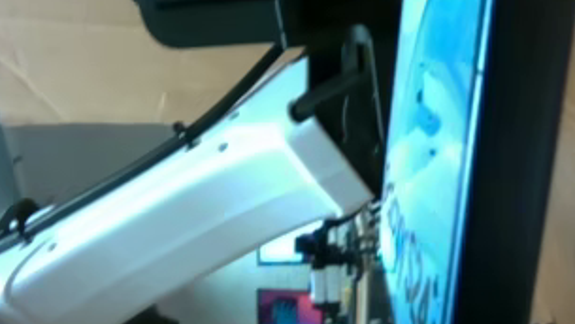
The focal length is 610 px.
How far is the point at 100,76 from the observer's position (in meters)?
0.89

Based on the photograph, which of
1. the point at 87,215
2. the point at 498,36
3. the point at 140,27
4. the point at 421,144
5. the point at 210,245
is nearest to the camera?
the point at 498,36

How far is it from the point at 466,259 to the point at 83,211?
0.29 metres

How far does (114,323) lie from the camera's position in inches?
12.72

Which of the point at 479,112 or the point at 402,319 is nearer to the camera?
the point at 479,112

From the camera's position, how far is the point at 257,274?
12.364ft

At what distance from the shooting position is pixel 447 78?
0.06m

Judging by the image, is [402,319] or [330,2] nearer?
[402,319]

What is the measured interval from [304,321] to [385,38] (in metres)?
3.57

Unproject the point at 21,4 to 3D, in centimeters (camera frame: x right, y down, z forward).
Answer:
(-33.2, -20.1, 85.0)

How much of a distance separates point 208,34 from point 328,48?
0.171 feet

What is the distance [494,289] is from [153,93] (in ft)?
2.85

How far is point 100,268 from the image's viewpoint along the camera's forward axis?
1.006 ft

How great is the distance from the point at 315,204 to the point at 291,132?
0.04 metres

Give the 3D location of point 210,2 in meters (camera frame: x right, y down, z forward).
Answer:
(-0.026, -0.055, 0.220)

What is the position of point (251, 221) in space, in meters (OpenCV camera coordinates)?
(-0.014, 0.026, 0.280)

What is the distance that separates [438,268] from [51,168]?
4.47m

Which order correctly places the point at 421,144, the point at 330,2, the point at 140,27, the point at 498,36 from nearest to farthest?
the point at 498,36 → the point at 421,144 → the point at 330,2 → the point at 140,27

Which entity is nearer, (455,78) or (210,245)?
(455,78)

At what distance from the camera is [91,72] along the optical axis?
884 millimetres

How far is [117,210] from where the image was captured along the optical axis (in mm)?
299

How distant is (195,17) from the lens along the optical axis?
0.739 feet

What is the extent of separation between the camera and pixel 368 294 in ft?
9.53
